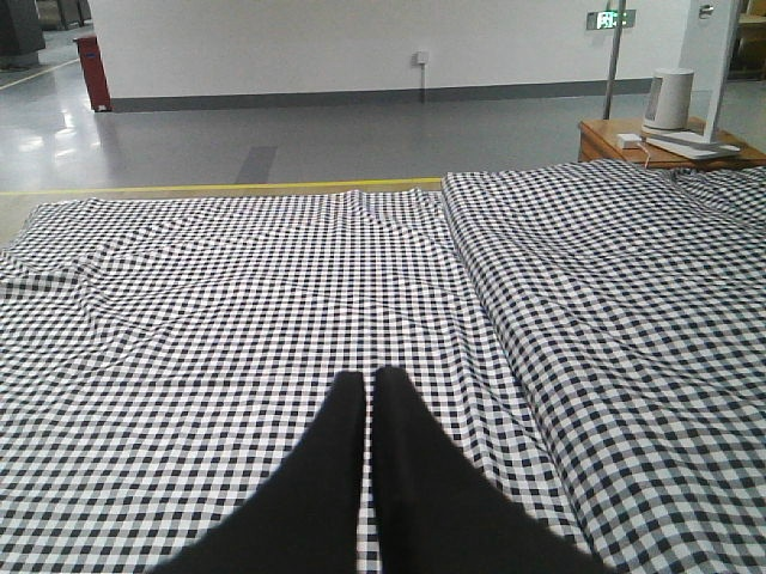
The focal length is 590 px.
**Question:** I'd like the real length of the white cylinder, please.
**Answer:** 0.6 ft.

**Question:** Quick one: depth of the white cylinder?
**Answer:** 6.1 ft.

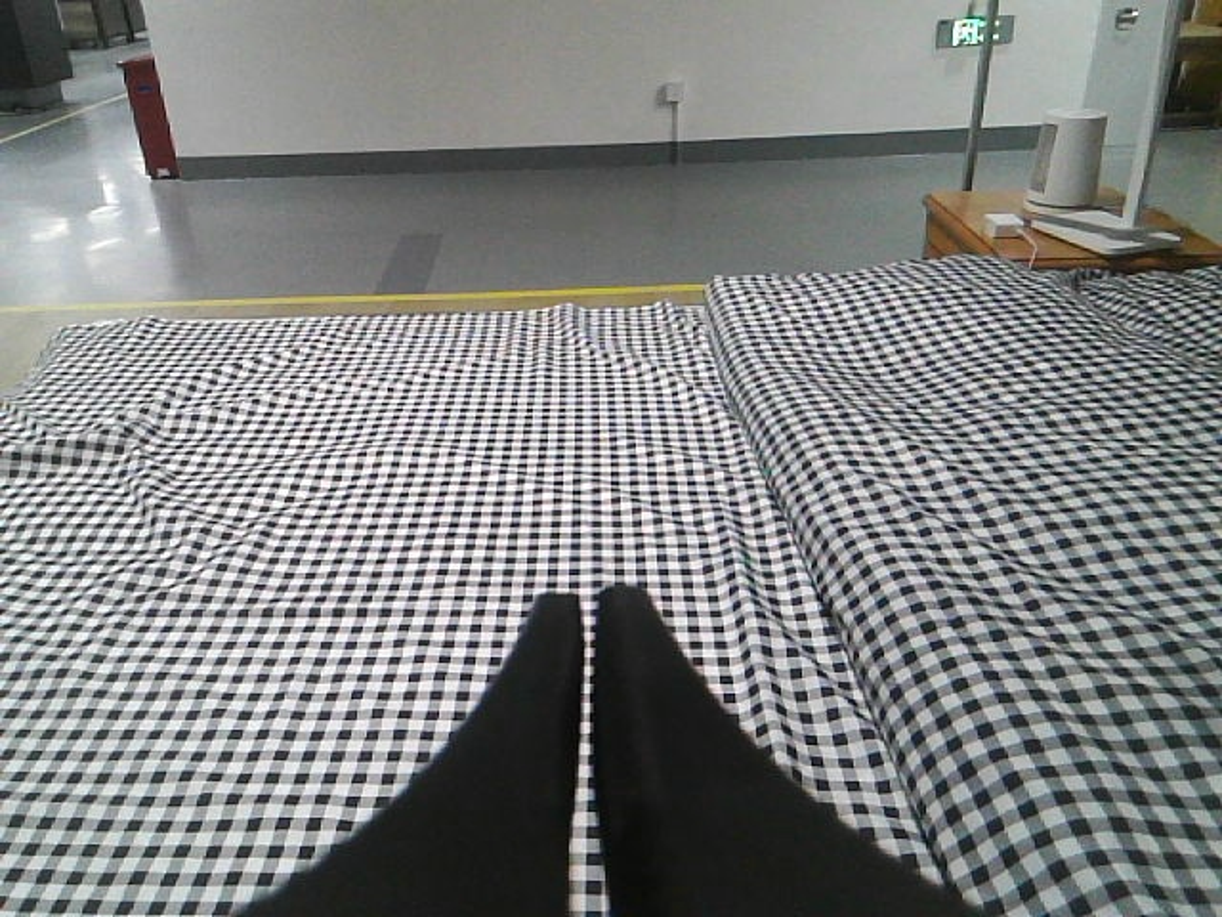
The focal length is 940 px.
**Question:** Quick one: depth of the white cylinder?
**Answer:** 6.1 ft.

